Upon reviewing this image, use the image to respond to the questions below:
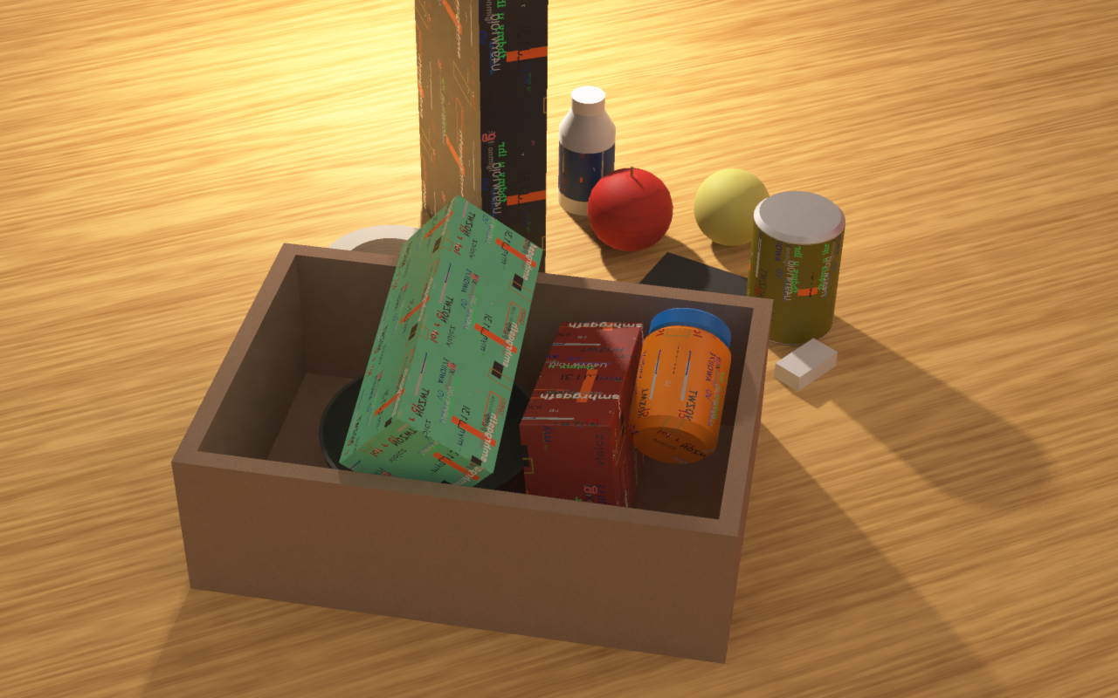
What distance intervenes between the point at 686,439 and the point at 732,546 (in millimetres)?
120

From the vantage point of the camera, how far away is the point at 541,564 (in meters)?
1.258

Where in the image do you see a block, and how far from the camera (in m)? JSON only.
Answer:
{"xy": [805, 365], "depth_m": 1.520}

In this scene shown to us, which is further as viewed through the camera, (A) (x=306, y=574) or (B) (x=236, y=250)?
(B) (x=236, y=250)

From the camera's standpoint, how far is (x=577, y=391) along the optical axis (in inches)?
51.85

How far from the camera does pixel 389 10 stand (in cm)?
201.2

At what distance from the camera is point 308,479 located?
1.249 meters

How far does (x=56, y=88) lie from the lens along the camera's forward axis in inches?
73.81

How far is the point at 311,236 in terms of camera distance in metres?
1.678

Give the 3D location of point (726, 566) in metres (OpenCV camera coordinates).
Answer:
(0.109, 0.142, 1.229)

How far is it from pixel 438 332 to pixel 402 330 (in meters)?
0.035

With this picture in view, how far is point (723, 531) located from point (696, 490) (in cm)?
20.4

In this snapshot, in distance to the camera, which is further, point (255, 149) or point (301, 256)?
point (255, 149)

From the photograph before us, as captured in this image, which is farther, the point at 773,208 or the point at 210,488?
the point at 773,208

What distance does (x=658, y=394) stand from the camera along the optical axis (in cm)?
131.6

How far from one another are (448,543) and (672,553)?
0.151m

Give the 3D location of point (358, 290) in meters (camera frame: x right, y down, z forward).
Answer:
(-0.155, -0.045, 1.461)

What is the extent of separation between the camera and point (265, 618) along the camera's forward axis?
1313 millimetres

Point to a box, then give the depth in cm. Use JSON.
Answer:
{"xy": [445, 352], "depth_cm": 126.6}
